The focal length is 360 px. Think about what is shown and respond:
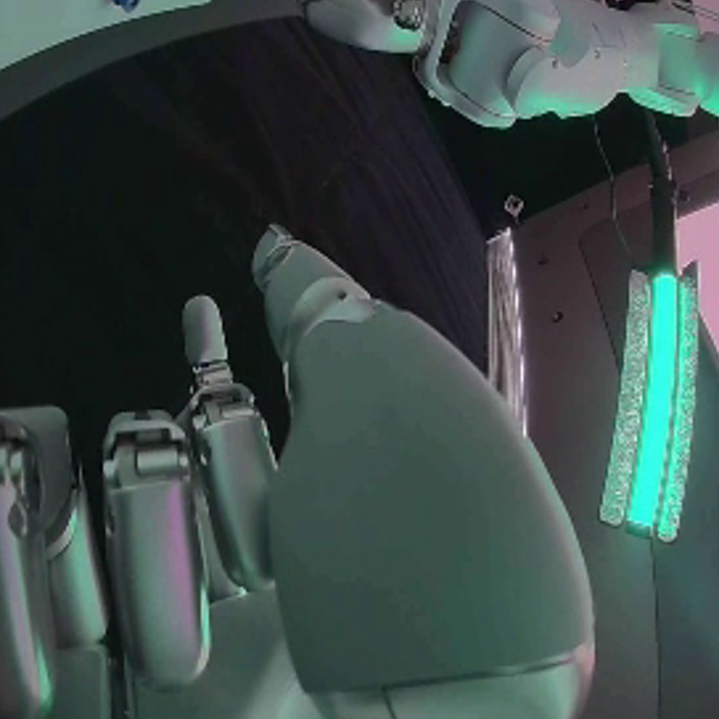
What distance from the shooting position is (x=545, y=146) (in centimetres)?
235.3

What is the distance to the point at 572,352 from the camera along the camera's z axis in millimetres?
1782

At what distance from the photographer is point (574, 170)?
2.350 meters

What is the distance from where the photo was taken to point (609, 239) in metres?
1.985

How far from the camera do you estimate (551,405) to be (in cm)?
170.3

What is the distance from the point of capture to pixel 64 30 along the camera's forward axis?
6.51 inches

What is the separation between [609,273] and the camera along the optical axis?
6.086 ft

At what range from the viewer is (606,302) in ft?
5.818

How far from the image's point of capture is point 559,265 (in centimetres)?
221.8
